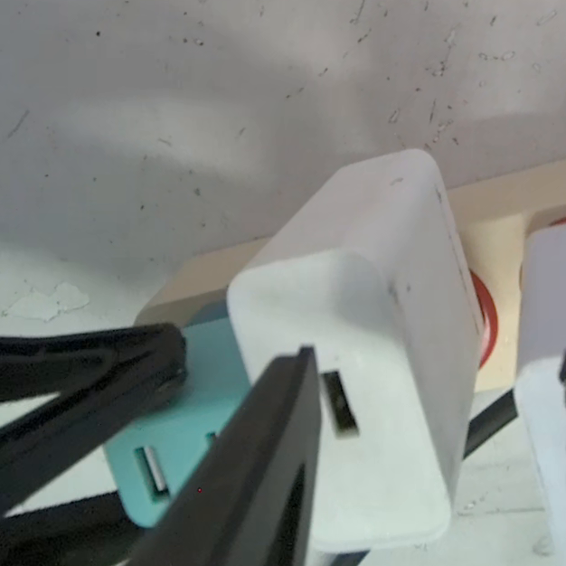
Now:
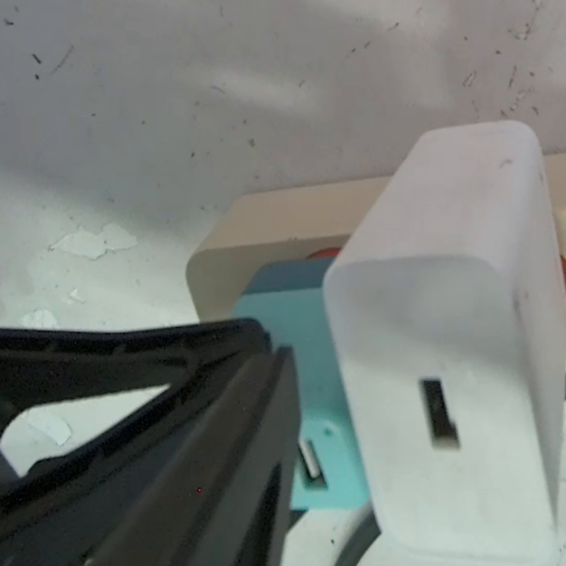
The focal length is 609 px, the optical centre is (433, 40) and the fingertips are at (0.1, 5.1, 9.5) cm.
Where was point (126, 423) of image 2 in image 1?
[39, 411]
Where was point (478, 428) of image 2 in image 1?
[373, 412]
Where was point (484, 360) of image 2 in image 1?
[370, 346]
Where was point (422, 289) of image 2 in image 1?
[311, 287]
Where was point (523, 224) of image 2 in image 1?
[410, 229]
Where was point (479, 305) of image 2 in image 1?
[360, 296]
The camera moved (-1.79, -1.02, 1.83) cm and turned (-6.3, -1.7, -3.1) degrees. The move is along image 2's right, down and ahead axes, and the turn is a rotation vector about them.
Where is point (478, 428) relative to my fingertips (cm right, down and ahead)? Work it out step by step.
Same point in image 1: (373, 412)
Lens distortion: small
Corrected for the turn = (373, 412) rotated by (6.3, 1.7, 3.1) degrees = (377, 322)
Disparity in y = 322 − 428 = -106 px
Pixels from centre = 322 − 40 = 282 px
Depth = (focal length × move down − pixels from centre × move ahead) ÷ disparity = (609 × (-1.02) − 282 × 1.83) ÷ (-106) = (-621.18 − 516.06) ÷ (-106) = -1137.24 ÷ (-106) = 10.7 cm
Right of the camera ≈ 0.8 cm
Down from the camera ≈ 6.3 cm
From the fingertips = (right, down, depth) − fingertips = (0.8, 6.3, 10.7) − (0.1, 5.1, 9.5) = (0.7, 1.2, 1.2) cm
Between the fingers? maybe
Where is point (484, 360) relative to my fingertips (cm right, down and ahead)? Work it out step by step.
Same point in image 1: (370, 346)
Lens distortion: small
Corrected for the turn = (370, 346) rotated by (6.3, 1.7, 3.1) degrees = (377, 262)
Disparity in x = 377 − 484 = -107 px
Pixels from centre = 377 − 433 = -56 px
Depth = (focal length × move right − pixels from centre × move ahead) ÷ disparity = (609 × (-1.79) − (-56) × 1.83) ÷ (-107) = (-1090.11 − (-102.48)) ÷ (-107) = -987.63 ÷ (-107) = 9.2 cm
Right of the camera ≈ 0.8 cm
Down from the camera ≈ 4.5 cm
From the fingertips = (right, down, depth) − fingertips = (0.8, 4.5, 9.2) − (0.1, 5.1, 9.5) = (0.7, -0.6, -0.3) cm
Between the fingers? yes
